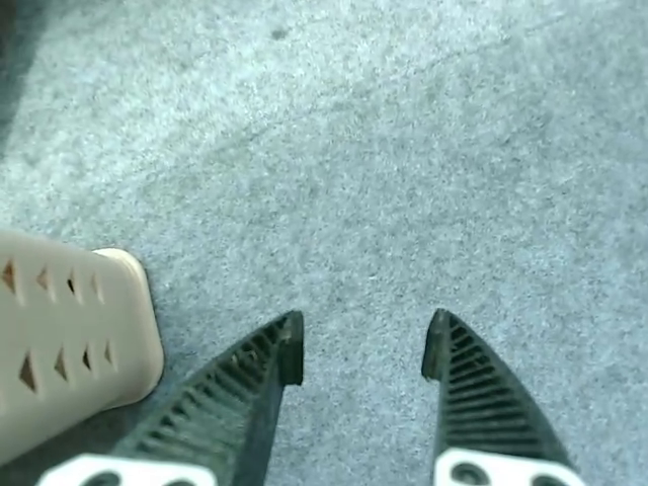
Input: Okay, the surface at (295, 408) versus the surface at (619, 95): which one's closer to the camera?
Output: Pretty sure it's the surface at (295, 408).
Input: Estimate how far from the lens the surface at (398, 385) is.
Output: 20.8 cm.
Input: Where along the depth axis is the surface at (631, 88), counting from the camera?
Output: Estimated at 23.9 cm.
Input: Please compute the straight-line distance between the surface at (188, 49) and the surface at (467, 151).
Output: It comes to 15.4 cm.
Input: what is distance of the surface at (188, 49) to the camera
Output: I'd estimate 24.0 cm.
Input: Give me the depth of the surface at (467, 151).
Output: 23.1 cm.
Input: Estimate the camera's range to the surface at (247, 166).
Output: Depth: 22.8 cm.
